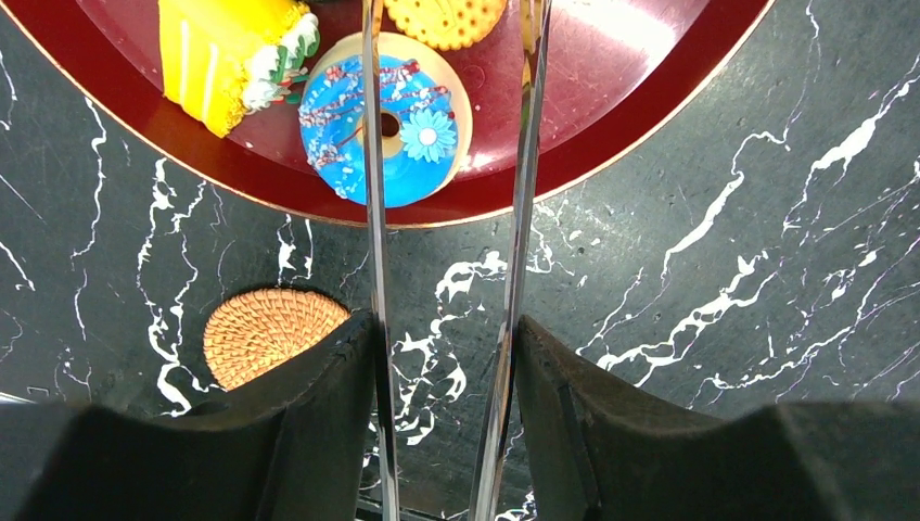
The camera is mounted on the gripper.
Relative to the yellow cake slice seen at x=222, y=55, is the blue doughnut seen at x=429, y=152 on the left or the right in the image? Right.
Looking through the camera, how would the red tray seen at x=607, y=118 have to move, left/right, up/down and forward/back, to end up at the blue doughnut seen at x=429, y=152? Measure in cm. 7.5 centimeters to the left; 2.0 centimeters down; 2.4 centimeters back.
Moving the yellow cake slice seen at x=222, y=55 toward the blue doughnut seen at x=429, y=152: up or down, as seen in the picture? Down.
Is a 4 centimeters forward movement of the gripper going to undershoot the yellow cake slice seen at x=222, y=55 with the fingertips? Yes.
